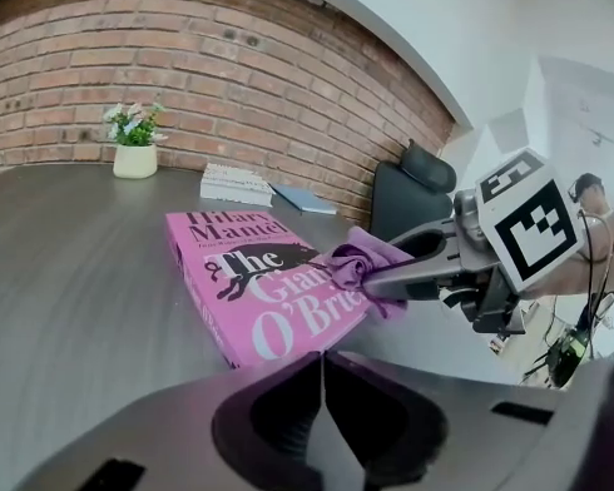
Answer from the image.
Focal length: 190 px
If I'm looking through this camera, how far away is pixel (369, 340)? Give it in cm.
18.6cm
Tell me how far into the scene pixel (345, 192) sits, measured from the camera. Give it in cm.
82.1cm
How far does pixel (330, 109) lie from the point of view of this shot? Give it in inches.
24.0in
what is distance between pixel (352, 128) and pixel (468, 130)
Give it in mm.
728mm
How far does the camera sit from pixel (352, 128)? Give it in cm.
67.7cm
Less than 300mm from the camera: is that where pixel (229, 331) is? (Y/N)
Y
